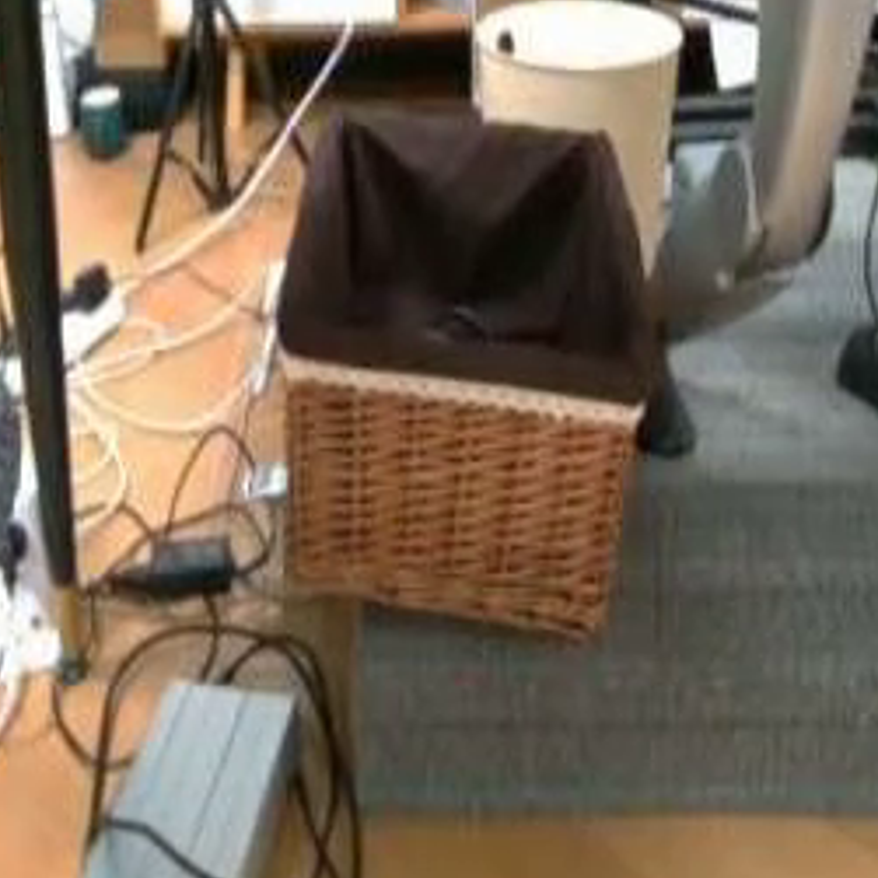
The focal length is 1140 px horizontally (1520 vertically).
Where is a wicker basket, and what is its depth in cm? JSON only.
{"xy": [442, 494], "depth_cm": 97.3}
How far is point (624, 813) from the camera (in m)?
1.02
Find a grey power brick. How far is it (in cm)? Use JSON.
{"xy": [208, 781], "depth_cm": 99.8}
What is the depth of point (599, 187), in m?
1.19
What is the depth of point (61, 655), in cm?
118.0
